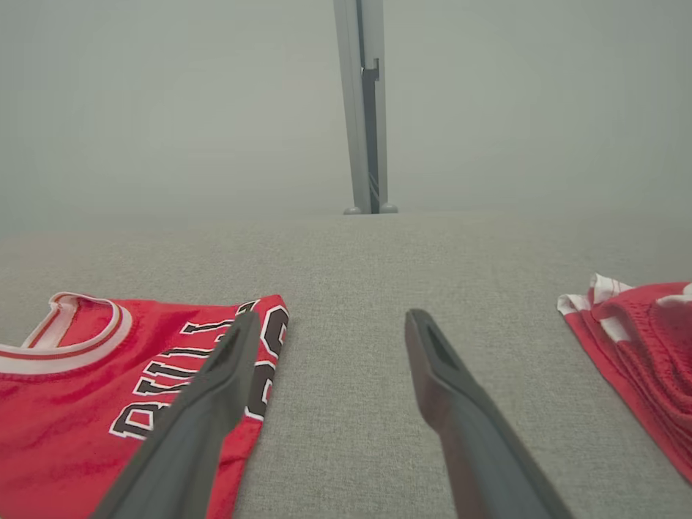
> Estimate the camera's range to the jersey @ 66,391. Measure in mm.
approx. 218 millimeters
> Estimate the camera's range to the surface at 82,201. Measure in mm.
approx. 759 millimeters
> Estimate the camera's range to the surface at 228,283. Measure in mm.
approx. 350 millimeters
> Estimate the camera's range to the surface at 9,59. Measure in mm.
approx. 587 millimeters
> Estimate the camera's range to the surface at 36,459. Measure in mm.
approx. 180 millimeters
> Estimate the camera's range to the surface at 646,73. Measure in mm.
approx. 547 millimeters
